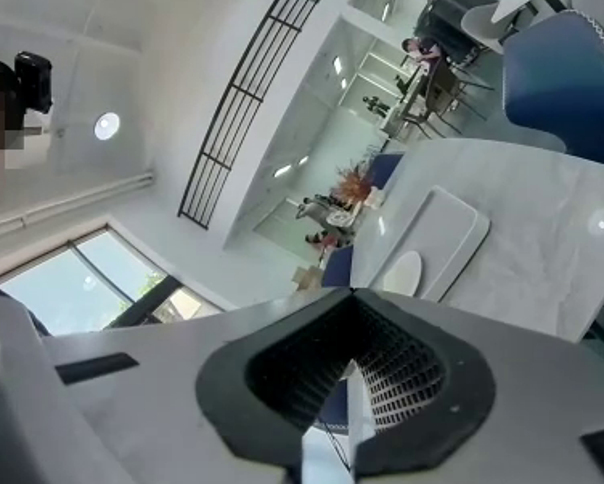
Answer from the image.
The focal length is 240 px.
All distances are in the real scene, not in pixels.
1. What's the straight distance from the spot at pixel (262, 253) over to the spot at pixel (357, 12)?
17 feet.
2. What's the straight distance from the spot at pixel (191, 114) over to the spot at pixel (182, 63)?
3 feet.
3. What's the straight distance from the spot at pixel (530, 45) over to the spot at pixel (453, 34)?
10 feet.
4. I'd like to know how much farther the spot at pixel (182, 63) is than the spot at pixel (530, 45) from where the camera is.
12 feet.
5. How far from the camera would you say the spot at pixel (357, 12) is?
9 feet.
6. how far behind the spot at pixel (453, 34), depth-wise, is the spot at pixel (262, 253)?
12 feet.
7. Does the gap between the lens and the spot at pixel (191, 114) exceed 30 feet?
Nope.
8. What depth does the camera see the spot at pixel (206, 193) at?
16 feet.
